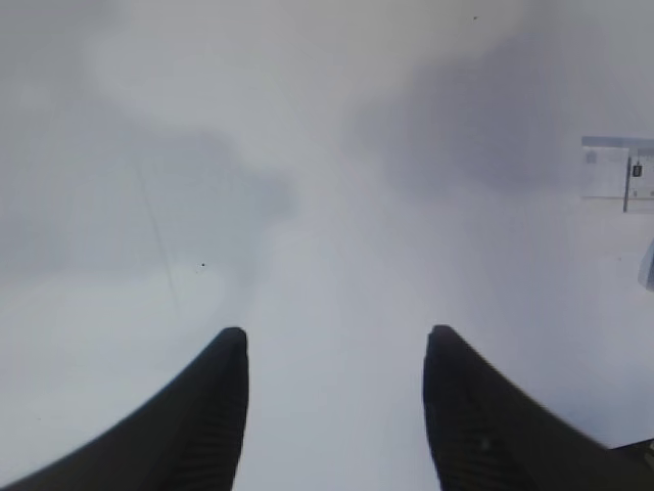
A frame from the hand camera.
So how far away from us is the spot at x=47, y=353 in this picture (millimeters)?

232 mm

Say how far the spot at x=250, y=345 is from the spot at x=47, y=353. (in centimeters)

9.2 cm

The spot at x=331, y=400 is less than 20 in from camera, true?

yes

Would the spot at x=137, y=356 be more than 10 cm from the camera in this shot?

yes

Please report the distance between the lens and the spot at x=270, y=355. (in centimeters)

24.2 cm

